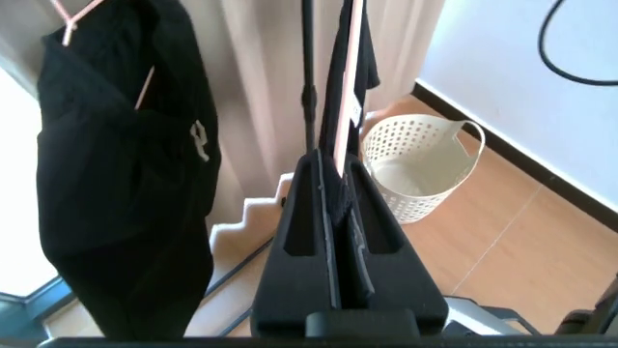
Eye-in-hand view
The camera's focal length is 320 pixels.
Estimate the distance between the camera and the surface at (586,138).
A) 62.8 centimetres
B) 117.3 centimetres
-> B
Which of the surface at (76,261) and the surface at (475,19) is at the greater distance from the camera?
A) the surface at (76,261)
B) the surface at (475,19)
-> B
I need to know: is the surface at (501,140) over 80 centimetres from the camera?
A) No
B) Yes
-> B
